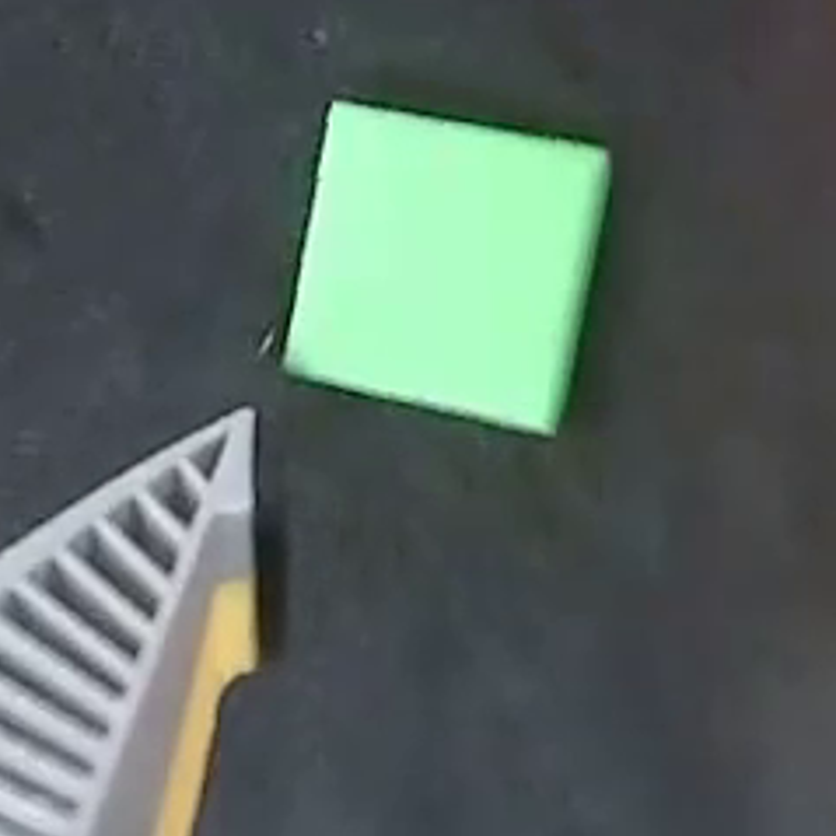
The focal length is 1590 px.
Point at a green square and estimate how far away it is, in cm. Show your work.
Position in the image: (449, 267)
Edge pixels: (307, 230), (590, 293)
Apparent size = √((590 − 307)² + (293 − 230)²) = 290 px
Real size ≈ 3.6 cm
Depth = focal length × real size / apparent size = 1590 × 3.6 / 290 = 19.7 cm
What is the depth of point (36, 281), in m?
0.221
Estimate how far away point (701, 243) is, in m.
0.192
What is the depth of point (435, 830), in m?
0.204
